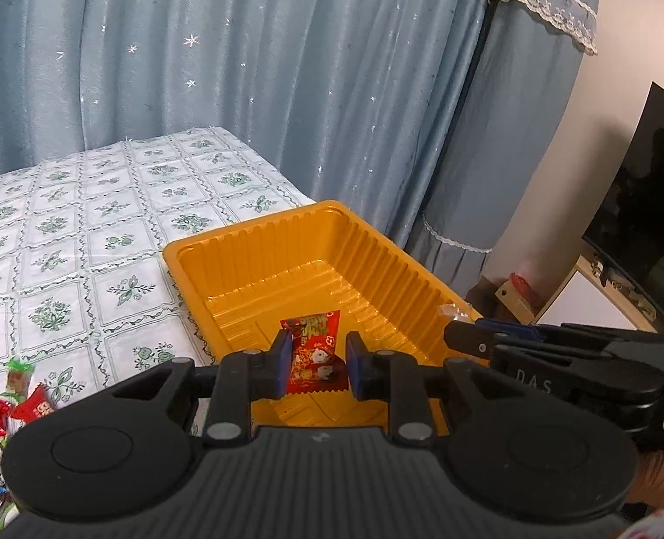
depth at the empty orange tray located at <250, 253> (inches): 13.0
camera depth of the red snack packet located at <314, 358> (inches): 5.8
depth order the tablecloth located at <66, 245> vs pixel <455, 148> - farther: pixel <455, 148>
pixel <564, 358> observed depth (inches): 4.4
pixel <447, 205> vs pixel <325, 310> closest: pixel <325, 310>
pixel <99, 375> z-depth (inches): 8.7
farther of pixel <421, 138> and pixel <462, 366>: pixel <421, 138>
measured distance the red snack packet located at <314, 358> to the tablecloth located at <66, 245> (inches): 14.7
